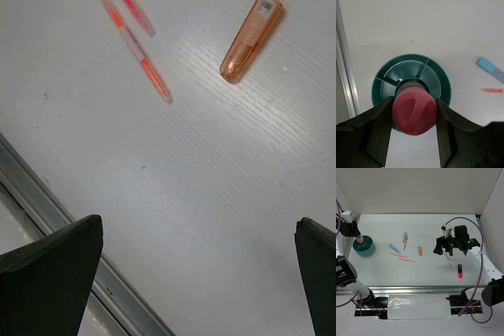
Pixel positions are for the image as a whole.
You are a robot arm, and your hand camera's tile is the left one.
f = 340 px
Operator: Along the gripper's forward direction, how far do the fingertips have left to the pink-and-black highlighter seen at [135, 10]? Spell it out.
Robot: Twelve inches.
Operator: How big is the sideways gap from the hand to the pink-and-black highlighter seen at [135, 10], and which way? Spell it out.
Robot: Three inches to the left.
Operator: In the photo, does the orange highlighter seen at [250, 38] appear to the left of the hand?
Robot: No.
